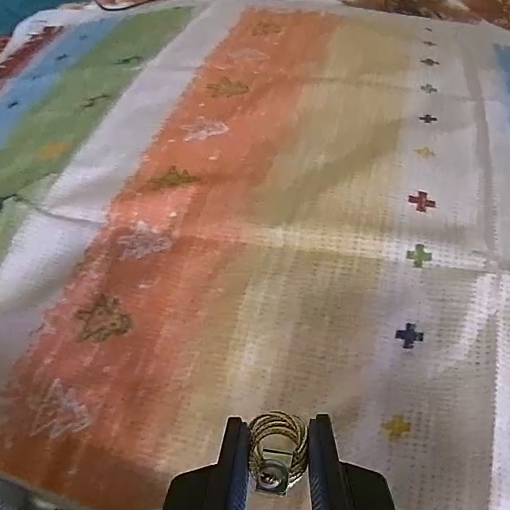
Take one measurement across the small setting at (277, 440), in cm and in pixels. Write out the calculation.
Physical size ≈ 2.2 cm
Opposite edges: (277, 411), (277, 495)
Apparent size = 495 − 411 = 84 px
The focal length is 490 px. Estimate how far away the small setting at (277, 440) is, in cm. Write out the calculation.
Depth = focal length × physical size ÷ apparent size = 490 × 2.2 ÷ 84 = 12.8 cm
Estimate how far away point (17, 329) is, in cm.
29.4
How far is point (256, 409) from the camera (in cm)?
26.3
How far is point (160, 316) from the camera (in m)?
0.30
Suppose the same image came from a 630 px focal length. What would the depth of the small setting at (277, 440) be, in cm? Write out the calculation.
Depth = focal length × physical size ÷ apparent size = 630 × 2.2 ÷ 84 = 16.5 cm
